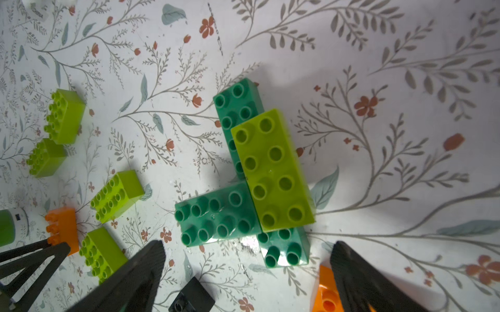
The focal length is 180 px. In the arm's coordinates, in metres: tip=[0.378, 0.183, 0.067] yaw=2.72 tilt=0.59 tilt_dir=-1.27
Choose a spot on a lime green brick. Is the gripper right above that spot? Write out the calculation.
Lime green brick: pixel (283, 203)
Going straight down, the gripper lands at: (258, 239)
Gap right in the picture ≈ 0.016 m
Gap up in the picture ≈ 0.025 m
Picture right, in the arm's axes = (cos(yaw), sin(yaw)) = (cos(2.72), sin(2.72)) = (-0.912, 0.409)
Picture up, in the arm's axes = (-sin(yaw), cos(yaw)) = (-0.409, -0.912)
Move = gap right * picture right + gap up * picture up = 0.016 * (-0.912, 0.409) + 0.025 * (-0.409, -0.912) = (-0.025, -0.016) m
Goal = tip + move = (0.378, 0.183) + (-0.025, -0.016) = (0.353, 0.167) m
Distance to move = sqrt((-0.025)^2 + (-0.016)^2) = 0.030 m
Lined up (within 0.02 m)? 0.030 >= 0.02, so no
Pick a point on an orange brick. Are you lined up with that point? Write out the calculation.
Orange brick: pixel (61, 218)
Going straight down, the gripper lands at: (258, 239)
Gap right in the picture ≈ -0.315 m
Gap up in the picture ≈ -0.047 m (as if seen from straight overhead; perspective puts the point's pixel above the landing spot)
Picture right, in the arm's axes = (cos(yaw), sin(yaw)) = (cos(2.72), sin(2.72)) = (-0.912, 0.409)
Picture up, in the arm's axes = (-sin(yaw), cos(yaw)) = (-0.409, -0.912)
Move = gap right * picture right + gap up * picture up = -0.315 * (-0.912, 0.409) + (-0.047) * (-0.409, -0.912) = (0.307, -0.086) m
Goal = tip + move = (0.378, 0.183) + (0.307, -0.086) = (0.685, 0.097) m
Distance to move = sqrt(0.307^2 + (-0.086)^2) = 0.319 m
Lined up (within 0.02 m)? 0.319 >= 0.02, so no
